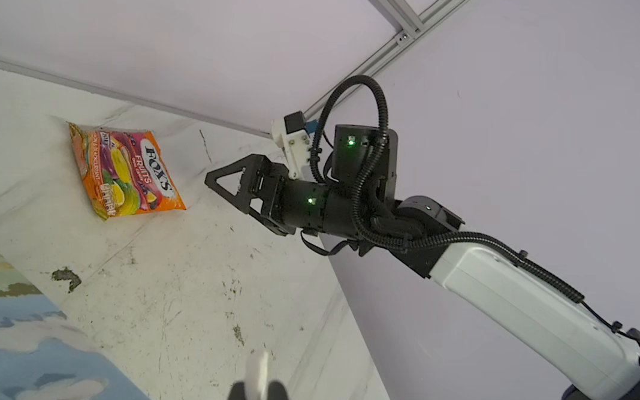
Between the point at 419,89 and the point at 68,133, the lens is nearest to the point at 68,133.
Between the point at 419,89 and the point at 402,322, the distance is 18 inches.
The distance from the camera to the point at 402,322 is 36 inches.
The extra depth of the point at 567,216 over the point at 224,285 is 6 inches.
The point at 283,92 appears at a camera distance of 35 inches.
